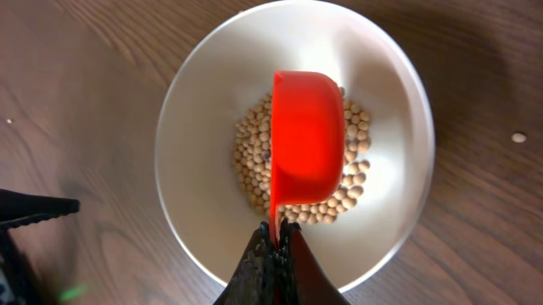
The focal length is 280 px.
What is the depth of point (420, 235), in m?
0.206
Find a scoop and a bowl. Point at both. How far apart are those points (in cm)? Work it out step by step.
Scoop: pixel (308, 119), depth ≈ 9.4 cm
Bowl: pixel (289, 35), depth ≈ 17.4 cm
Difference in the image plane ≈ 6.3 cm
Depth difference = 17.4 − 9.4 = 8.0 cm
Total distance = √(difference in the image plane² + depth difference²) = √(6.3² + 8.0²) = 10.2 cm
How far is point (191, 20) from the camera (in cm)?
32.5
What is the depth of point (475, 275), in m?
0.189
